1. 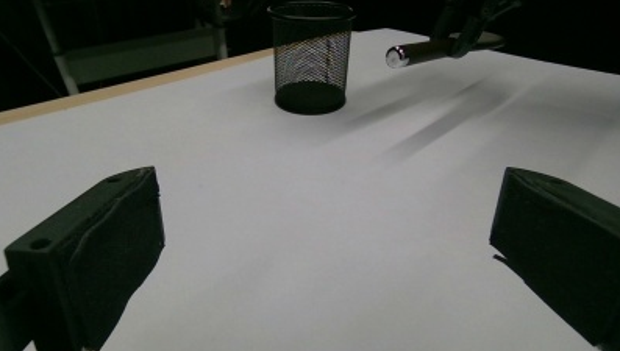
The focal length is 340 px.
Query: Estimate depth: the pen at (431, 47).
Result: 0.32m
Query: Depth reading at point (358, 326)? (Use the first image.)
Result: 0.17m
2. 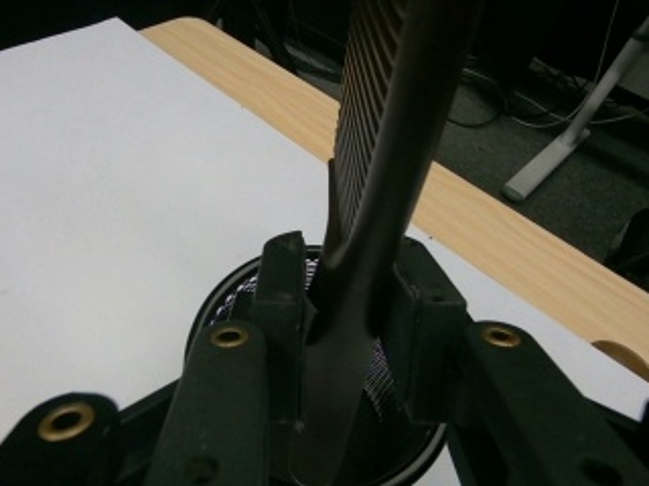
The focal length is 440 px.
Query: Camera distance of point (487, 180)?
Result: 1.34m
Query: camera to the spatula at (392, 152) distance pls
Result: 0.07m
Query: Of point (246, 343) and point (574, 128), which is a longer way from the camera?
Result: Point (574, 128)
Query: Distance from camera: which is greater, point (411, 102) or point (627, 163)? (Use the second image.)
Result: Point (627, 163)
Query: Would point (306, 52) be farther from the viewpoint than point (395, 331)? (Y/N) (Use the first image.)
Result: Y
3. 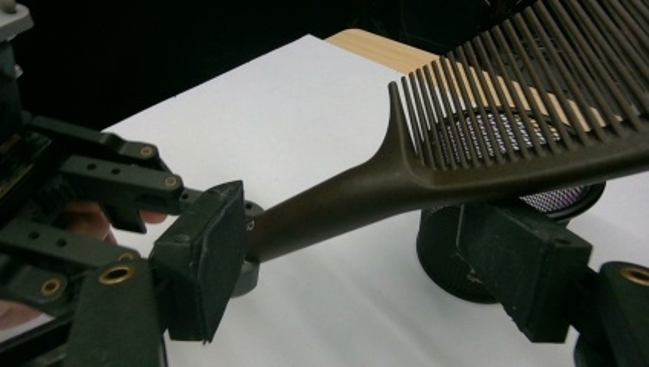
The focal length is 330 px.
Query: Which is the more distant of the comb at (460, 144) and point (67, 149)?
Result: Point (67, 149)
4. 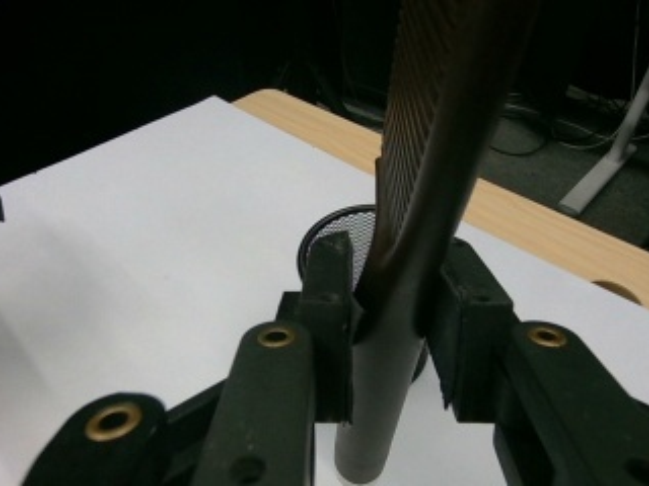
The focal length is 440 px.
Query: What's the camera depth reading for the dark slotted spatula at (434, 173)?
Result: 0.07m
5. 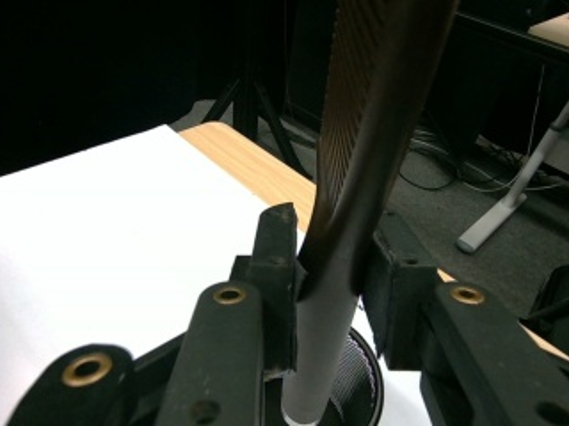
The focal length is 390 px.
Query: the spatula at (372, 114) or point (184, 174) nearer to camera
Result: The spatula at (372, 114)
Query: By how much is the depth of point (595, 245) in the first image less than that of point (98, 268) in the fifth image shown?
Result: 0.31m
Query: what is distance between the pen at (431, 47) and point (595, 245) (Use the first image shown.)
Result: 0.29m
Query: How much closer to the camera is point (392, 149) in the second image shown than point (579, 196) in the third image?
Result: 0.10m
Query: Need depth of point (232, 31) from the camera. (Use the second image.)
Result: 1.38m
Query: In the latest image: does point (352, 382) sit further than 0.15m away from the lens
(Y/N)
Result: Y
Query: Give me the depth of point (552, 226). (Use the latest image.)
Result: 1.48m
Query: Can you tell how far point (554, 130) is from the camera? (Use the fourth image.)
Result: 1.63m
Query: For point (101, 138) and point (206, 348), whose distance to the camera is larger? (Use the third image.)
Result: Point (206, 348)
